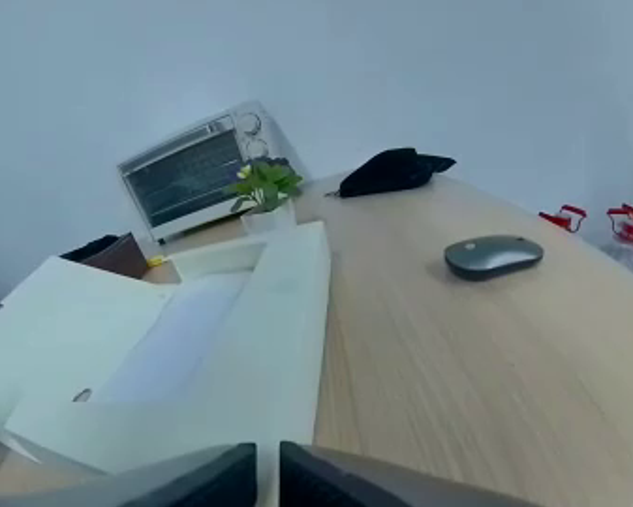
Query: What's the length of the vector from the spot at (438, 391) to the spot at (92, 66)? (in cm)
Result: About 124.5 cm.
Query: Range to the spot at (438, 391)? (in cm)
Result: About 16.9 cm.
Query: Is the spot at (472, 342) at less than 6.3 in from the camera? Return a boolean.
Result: False
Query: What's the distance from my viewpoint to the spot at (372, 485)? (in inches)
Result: About 2.6 in.
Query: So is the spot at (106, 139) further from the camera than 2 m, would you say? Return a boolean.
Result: False
